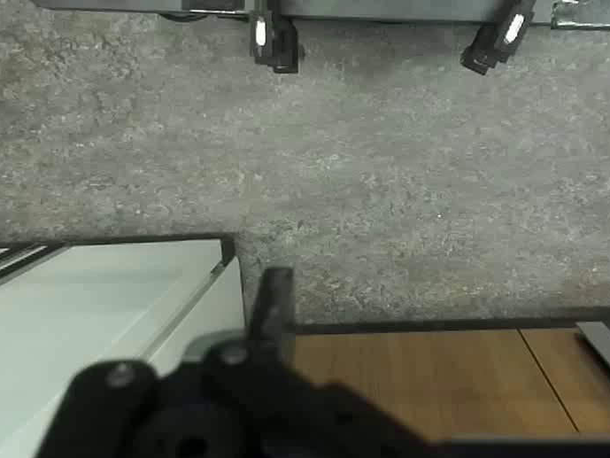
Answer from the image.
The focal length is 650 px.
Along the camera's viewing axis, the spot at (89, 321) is 2.7 ft out.
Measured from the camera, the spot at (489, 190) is 4.0 ft away.
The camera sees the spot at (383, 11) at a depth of 1.6 ft.
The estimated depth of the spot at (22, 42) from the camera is 4.3 ft.
